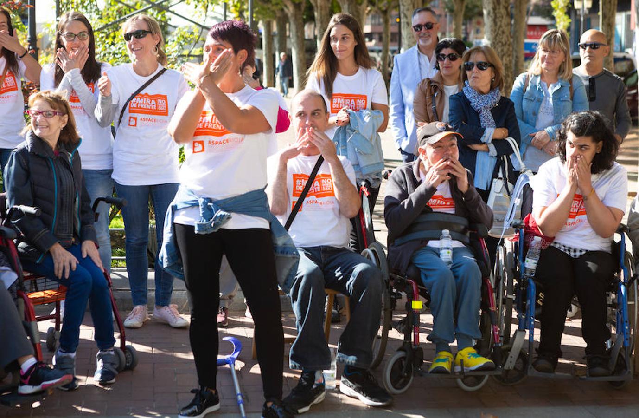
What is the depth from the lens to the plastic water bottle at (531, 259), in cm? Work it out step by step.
Opposite edges: (538, 236), (526, 277)
Actual span across the line of sight ≈ 25.0 cm
Apparent span = sqrt((538 - 526)^2 + (277 - 236)^2) = 43 px
Focal length ≈ 870 px
Depth = focal length * actual span / apparent span = 870 * 25.0 / 43 = 505.8 cm
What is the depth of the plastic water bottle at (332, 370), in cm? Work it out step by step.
Opposite edges: (330, 347), (330, 389)
Actual span across the line of sight ≈ 24.7 cm
Apparent span = 389 - 347 = 42 px
Depth = focal length * actual span / apparent span = 870 * 24.7 / 42 = 511.6 cm
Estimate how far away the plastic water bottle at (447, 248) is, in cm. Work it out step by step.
Opposite edges: (446, 229), (445, 264)
Actual span across the line of sight ≈ 21.1 cm
Apparent span = sqrt((446 - 445)^2 + (264 - 229)^2) = 35 px
Depth = focal length * actual span / apparent span = 870 * 21.1 / 35 = 524.5 cm
